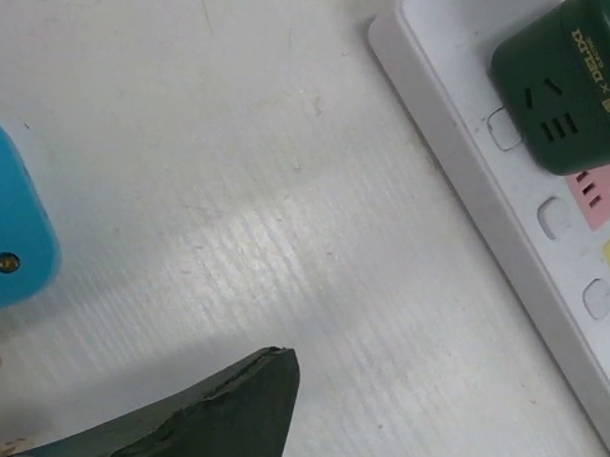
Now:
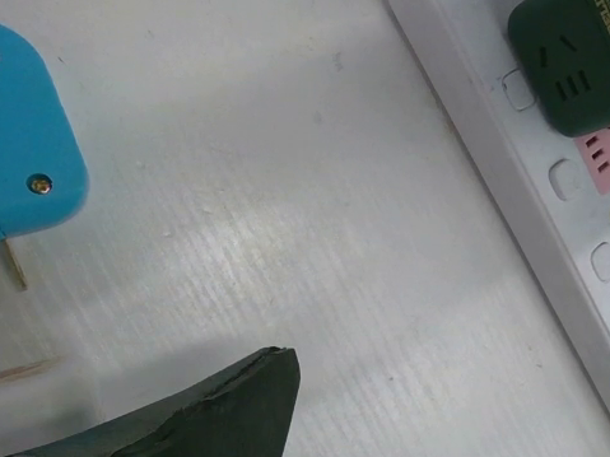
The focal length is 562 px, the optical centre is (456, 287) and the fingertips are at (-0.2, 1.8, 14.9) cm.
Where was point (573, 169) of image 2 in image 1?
[563, 208]
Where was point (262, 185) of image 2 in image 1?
[242, 239]
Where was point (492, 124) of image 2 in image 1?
[478, 167]
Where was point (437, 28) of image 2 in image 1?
[418, 71]
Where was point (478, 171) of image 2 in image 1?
[466, 208]
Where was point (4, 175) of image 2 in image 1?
out of view
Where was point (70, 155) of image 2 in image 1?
[39, 230]
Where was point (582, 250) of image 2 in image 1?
[574, 289]
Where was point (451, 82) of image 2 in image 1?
[434, 123]
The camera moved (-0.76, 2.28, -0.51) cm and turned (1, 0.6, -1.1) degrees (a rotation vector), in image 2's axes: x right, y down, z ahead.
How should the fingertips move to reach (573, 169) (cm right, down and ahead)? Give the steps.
Match in image 1: (563, 208)
Lens distortion: small
Corrected for the turn = (563, 208) rotated by (-1, -0.6, 1.1) degrees = (558, 220)
Parallax in y = 220 - 169 = 51 px
Pixels from centre = 220 - 287 = -67 px
Depth = (focal length * move down - pixels from centre * move ahead) / parallax = (562 * 2.28 - (-67) * (-0.51)) / 51 = (1281.36 - 34.17) / 51 = 1247.19 / 51 = 24.5 cm
Right of the camera = (x - centre x) * depth / focal length = (573 - 456) * 24.5 / 562 = 5.1 cm
Down from the camera = (y - centre y) * depth / focal length = (169 - 287) * 24.5 / 562 = -5.1 cm
From the fingertips = (right, down, depth) - fingertips = (5.1, -5.1, 24.5) - (-0.2, 1.8, 14.9) = (5.3, -6.9, 9.6) cm
Between the fingers? no
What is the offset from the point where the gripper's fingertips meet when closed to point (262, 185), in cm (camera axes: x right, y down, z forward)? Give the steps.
Match in image 1: (242, 239)
Lens distortion: small
Corrected for the turn = (242, 239) rotated by (-1, -0.6, 1.1) degrees = (236, 245)
Parallax in y = 245 - 185 = 60 px
Pixels from centre = 245 - 287 = -42 px
Depth = (focal length * move down - pixels from centre * move ahead) / parallax = (562 * 2.28 - (-42) * (-0.51)) / 60 = (1281.36 - 21.42) / 60 = 1259.94 / 60 = 21.0 cm
Right of the camera = (x - centre x) * depth / focal length = (262 - 456) * 21.0 / 562 = -7.2 cm
Down from the camera = (y - centre y) * depth / focal length = (185 - 287) * 21.0 / 562 = -3.8 cm
From the fingertips = (right, down, depth) - fingertips = (-7.2, -3.8, 21.0) - (-0.2, 1.8, 14.9) = (-7.0, -5.6, 6.1) cm
Between the fingers? no
